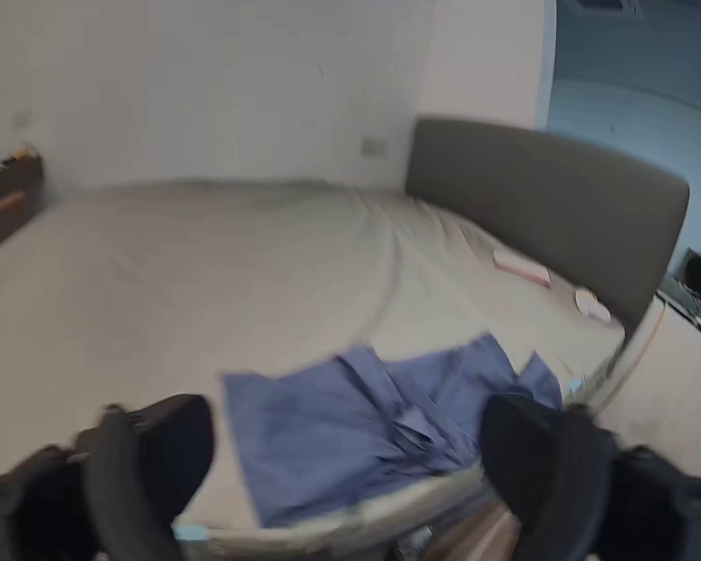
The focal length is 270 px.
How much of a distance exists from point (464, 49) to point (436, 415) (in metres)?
1.700

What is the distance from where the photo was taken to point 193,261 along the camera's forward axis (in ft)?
1.839

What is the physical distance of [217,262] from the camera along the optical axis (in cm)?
57.6

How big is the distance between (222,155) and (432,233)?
111.2 cm

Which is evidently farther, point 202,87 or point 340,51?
point 340,51

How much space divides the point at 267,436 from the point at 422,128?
1.673 meters

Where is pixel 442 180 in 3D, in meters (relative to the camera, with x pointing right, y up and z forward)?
(0.494, 0.532, 1.359)

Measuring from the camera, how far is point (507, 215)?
101.1cm

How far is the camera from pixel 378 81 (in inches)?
51.53

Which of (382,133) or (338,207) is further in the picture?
(382,133)

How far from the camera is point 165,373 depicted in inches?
11.90

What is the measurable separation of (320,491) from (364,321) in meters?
0.306

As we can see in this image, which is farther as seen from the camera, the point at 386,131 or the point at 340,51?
the point at 386,131

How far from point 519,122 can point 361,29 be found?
100.3 cm

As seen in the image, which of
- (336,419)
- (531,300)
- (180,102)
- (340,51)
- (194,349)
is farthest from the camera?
(340,51)

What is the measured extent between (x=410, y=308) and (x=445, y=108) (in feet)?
4.460

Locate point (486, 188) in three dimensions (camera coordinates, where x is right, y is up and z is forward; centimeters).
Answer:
(61.3, 41.0, 109.0)

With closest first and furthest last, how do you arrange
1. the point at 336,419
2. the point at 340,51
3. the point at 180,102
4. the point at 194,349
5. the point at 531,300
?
the point at 336,419 < the point at 194,349 < the point at 531,300 < the point at 180,102 < the point at 340,51

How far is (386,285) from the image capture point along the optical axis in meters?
0.604

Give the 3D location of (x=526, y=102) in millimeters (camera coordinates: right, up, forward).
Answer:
(762, 757, 856)

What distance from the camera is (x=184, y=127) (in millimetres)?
1075

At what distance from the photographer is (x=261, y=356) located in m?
0.372

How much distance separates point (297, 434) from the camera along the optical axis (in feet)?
0.880
